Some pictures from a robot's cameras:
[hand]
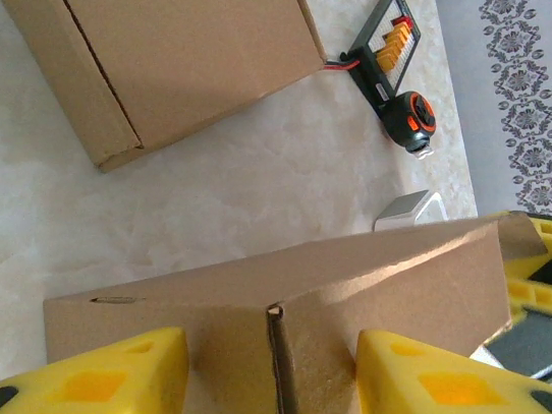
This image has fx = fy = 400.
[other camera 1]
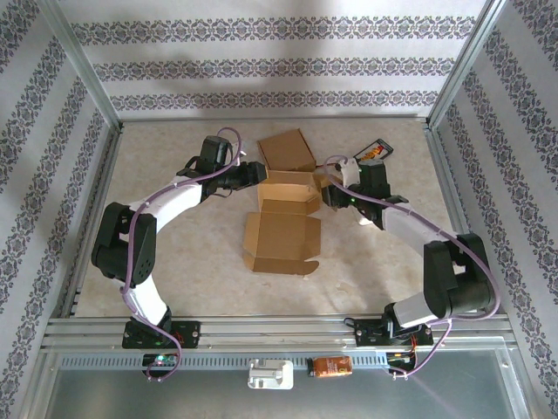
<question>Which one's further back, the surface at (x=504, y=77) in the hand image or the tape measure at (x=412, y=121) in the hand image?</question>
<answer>the surface at (x=504, y=77) in the hand image</answer>
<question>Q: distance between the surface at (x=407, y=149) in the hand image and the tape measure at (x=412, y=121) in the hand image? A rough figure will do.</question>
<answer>0.04 m</answer>
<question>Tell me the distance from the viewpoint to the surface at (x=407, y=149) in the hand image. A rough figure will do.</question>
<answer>0.43 m</answer>
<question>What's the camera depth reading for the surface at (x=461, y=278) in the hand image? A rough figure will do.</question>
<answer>0.15 m</answer>
